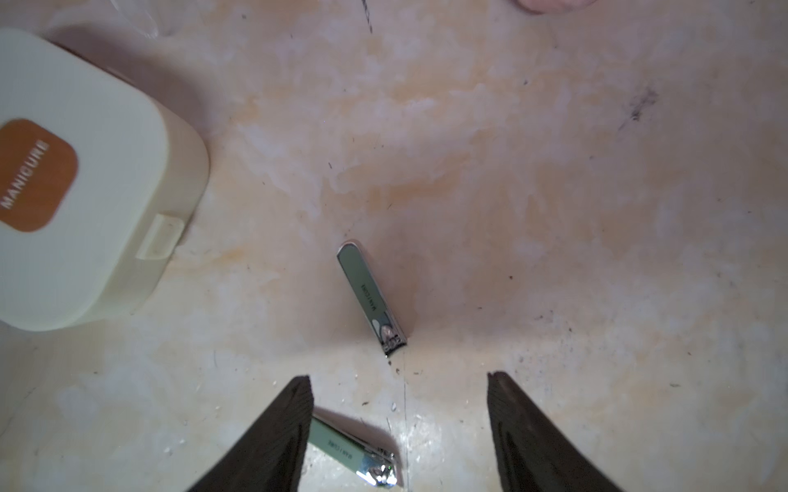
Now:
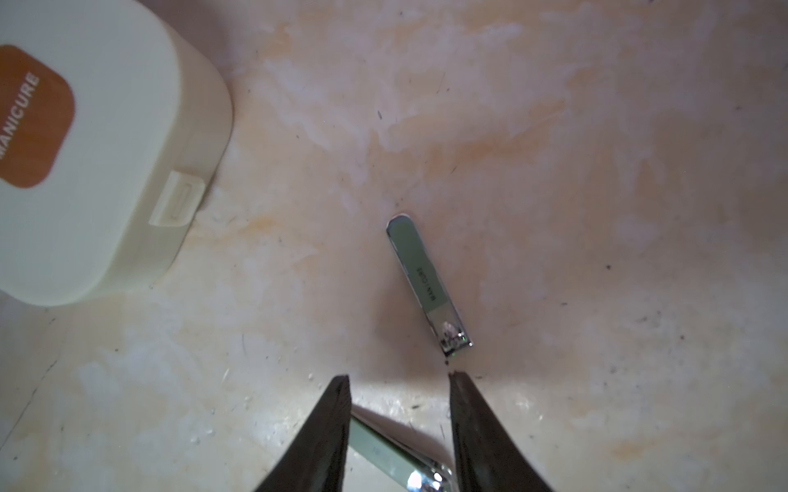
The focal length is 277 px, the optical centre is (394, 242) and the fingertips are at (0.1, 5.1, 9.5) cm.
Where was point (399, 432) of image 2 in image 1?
[352, 427]
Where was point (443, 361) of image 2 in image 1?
[387, 362]
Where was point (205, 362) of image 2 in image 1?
[179, 377]
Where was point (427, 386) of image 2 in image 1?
[374, 384]
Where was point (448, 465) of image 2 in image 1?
[397, 453]
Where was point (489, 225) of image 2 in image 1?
[418, 248]
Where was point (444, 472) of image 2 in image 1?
[392, 459]
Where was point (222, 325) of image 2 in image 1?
[196, 343]
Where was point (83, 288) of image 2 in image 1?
[76, 313]
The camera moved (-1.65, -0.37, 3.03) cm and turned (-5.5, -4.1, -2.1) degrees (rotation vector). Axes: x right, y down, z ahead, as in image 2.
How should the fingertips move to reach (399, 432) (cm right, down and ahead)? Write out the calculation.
In image 1: (352, 427)
Lens distortion: small
With the camera's turn undone = (352, 427) rotated by (5.5, 4.1, 2.1) degrees = (368, 388)
Shift in y = 388 − 432 = -44 px
Pixels from centre = 388 − 242 = 146 px
Depth = (focal length × move down − pixels from centre × move ahead) / shift = (277 × (-0.37) − 146 × 3.03) / (-44) = (-102.49 − 442.38) / (-44) = -544.87 / (-44) = 12.4 cm
Right of the camera ≈ 0.2 cm
Down from the camera ≈ 8.0 cm
From the fingertips = (right, down, depth) − fingertips = (0.2, 8.0, 12.4) − (0.1, 5.1, 9.5) = (0.1, 2.9, 2.9) cm
Between the fingers? no
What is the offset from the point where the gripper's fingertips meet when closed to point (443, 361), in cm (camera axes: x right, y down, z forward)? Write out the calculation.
In image 1: (387, 362)
Lens distortion: small
With the camera's turn undone = (387, 362) rotated by (5.5, 4.1, 2.1) degrees = (403, 332)
Shift in x = 403 − 443 = -40 px
Pixels from centre = 403 − 394 = 9 px
Depth = (focal length × move right − pixels from centre × move ahead) / shift = (277 × (-1.65) − 9 × 3.03) / (-40) = (-457.05 − 27.27) / (-40) = -484.32 / (-40) = 12.1 cm
Right of the camera ≈ 2.2 cm
Down from the camera ≈ 4.9 cm
From the fingertips = (right, down, depth) − fingertips = (2.2, 4.9, 12.1) − (0.1, 5.1, 9.5) = (2.1, -0.2, 2.6) cm
Between the fingers? no
